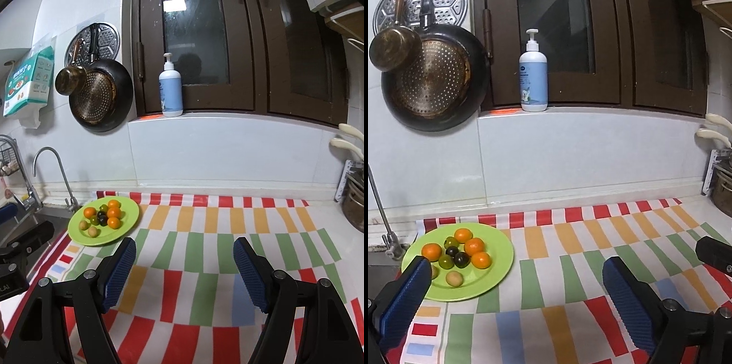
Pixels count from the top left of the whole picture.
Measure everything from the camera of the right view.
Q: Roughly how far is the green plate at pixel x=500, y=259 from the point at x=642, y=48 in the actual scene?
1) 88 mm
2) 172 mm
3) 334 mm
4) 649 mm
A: 4
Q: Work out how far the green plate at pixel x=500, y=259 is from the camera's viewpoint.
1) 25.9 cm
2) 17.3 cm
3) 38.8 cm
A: 3
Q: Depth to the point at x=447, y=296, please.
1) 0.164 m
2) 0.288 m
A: 2
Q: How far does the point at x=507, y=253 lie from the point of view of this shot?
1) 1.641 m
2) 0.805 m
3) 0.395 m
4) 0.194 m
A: 3
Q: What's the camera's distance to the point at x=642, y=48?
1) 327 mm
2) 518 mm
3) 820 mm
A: 2
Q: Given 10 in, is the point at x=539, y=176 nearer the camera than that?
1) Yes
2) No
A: 2
